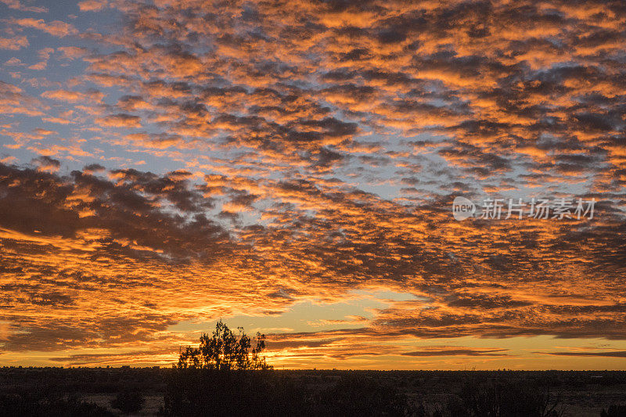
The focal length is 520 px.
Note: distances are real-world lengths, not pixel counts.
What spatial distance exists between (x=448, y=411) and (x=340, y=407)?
10.2 meters

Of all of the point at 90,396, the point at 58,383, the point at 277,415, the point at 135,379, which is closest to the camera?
the point at 277,415

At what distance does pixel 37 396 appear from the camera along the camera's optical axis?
37.8 m

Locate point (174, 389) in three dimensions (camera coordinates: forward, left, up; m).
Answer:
(24.44, 6.43, -8.41)

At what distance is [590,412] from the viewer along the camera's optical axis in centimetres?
3628

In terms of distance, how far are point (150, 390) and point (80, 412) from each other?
1065 inches

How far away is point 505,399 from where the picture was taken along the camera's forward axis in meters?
23.6

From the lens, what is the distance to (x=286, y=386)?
81.7 feet

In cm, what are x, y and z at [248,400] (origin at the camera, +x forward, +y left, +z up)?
(2352, 289, -859)

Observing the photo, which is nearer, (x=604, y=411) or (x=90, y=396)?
(x=604, y=411)

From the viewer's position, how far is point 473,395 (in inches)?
1004

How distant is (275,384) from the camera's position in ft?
81.9

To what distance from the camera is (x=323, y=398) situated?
85.6ft

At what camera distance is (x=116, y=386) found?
56594mm

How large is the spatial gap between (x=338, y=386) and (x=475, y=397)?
671 cm

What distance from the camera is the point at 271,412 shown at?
23219 mm

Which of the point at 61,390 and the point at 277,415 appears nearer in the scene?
the point at 277,415

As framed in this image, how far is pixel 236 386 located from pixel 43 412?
36.3 ft

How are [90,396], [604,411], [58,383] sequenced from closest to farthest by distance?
[604,411]
[90,396]
[58,383]

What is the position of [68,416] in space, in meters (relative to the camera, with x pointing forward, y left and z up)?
(26.41, 12.30, -10.47)

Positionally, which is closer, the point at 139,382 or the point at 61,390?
the point at 61,390

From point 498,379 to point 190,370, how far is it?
64.0 metres

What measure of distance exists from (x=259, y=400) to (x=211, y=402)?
83.6 inches
